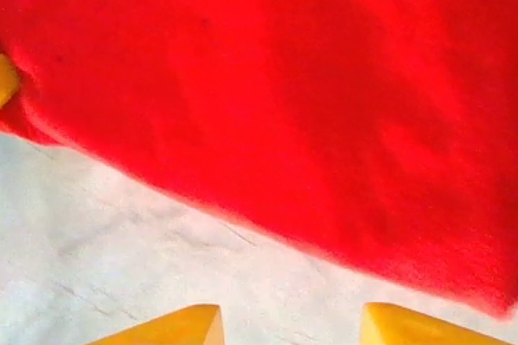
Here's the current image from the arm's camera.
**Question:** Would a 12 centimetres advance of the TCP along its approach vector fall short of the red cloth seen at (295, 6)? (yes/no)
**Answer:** No.

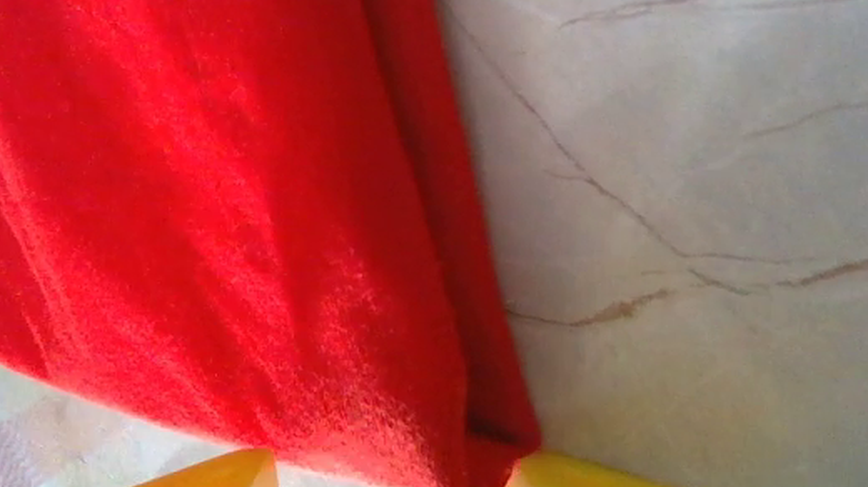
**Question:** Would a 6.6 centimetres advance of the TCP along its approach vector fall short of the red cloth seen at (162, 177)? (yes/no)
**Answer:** No.

